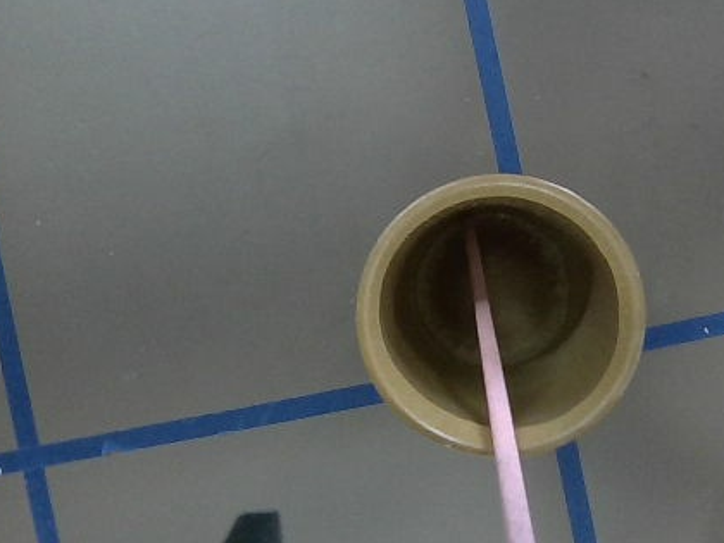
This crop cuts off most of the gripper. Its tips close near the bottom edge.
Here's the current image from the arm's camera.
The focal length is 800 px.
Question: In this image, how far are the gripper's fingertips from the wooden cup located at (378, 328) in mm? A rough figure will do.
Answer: 85 millimeters

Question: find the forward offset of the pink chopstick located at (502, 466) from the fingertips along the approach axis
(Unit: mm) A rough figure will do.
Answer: 50 millimeters

